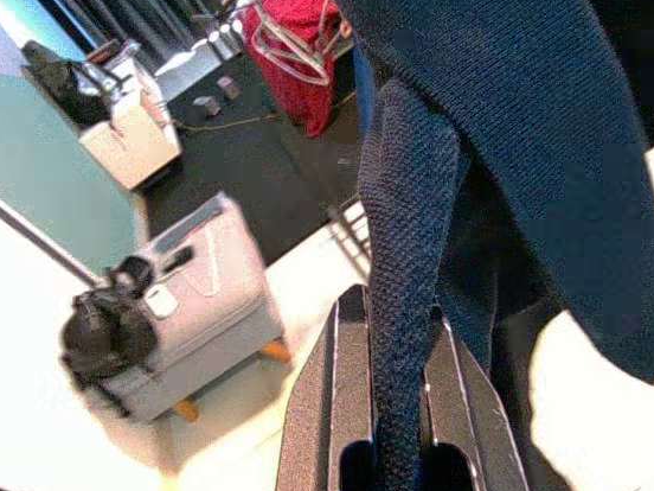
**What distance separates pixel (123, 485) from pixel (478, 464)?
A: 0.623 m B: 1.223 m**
B: 1.223 m

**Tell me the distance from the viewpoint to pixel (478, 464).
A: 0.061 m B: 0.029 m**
A: 0.061 m

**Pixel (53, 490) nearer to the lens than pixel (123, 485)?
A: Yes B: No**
A: Yes

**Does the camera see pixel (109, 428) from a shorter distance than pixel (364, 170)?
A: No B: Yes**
A: No

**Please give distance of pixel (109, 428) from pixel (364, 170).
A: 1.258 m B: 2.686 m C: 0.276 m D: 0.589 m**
A: 1.258 m

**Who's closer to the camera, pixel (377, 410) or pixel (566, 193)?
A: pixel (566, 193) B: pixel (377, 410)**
B: pixel (377, 410)

